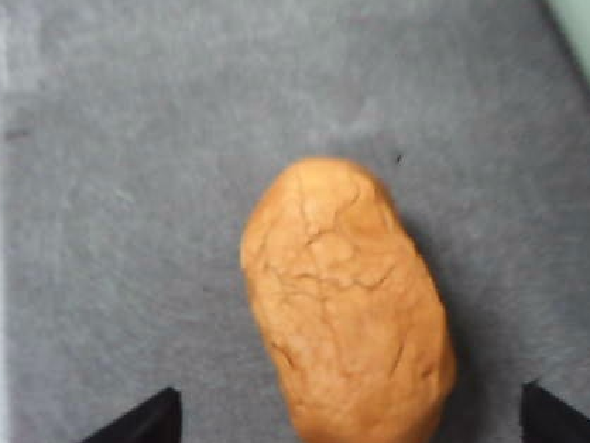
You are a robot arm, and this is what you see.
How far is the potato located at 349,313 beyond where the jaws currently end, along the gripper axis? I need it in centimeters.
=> 3.8
